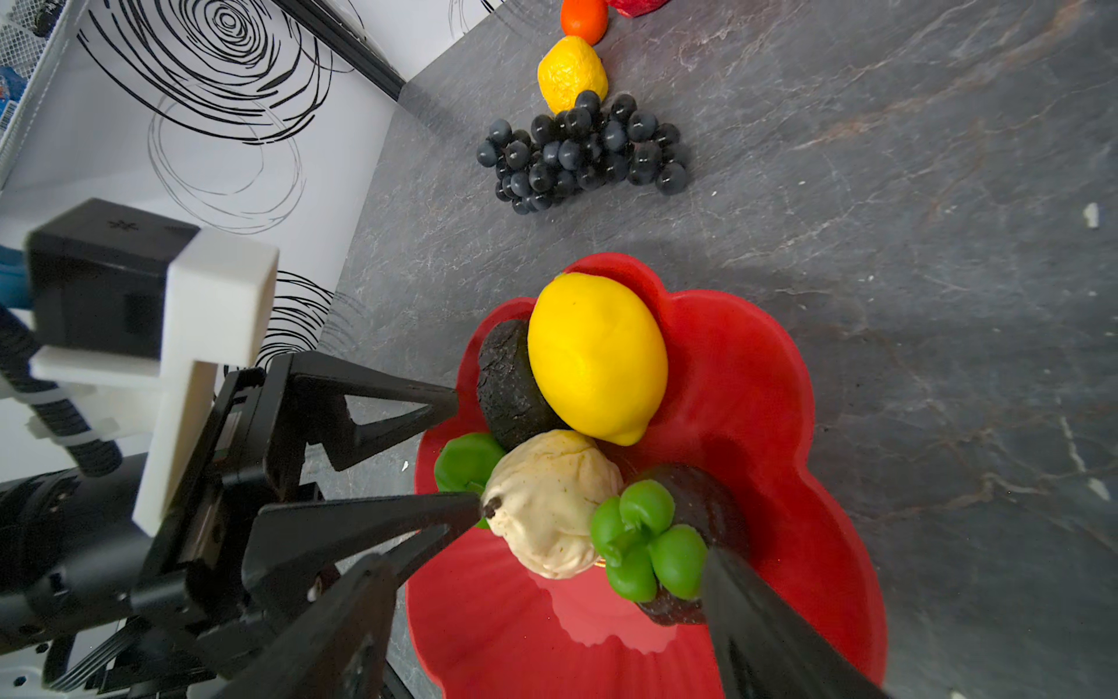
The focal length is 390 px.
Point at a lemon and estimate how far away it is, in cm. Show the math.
Pixel: (595, 341)
Opposite edges: (528, 333), (667, 380)
Apparent size = √((667 − 528)² + (380 − 333)²) = 147 px
Actual size ≈ 7.4 cm
Distance from the camera = focal length × actual size ÷ apparent size = 390 × 7.4 ÷ 147 = 19.6 cm
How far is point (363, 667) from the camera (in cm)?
8.3
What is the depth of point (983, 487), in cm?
13.9
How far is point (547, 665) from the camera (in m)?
0.214
